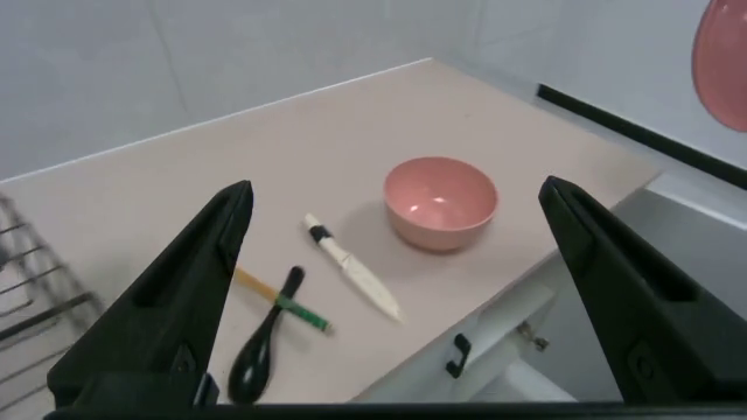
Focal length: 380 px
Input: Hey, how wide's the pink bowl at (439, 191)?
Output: Around 14.1cm across.
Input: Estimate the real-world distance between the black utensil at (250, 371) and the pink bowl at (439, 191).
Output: Around 34.0cm.
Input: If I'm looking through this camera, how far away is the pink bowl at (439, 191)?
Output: I'd estimate 55.0cm.
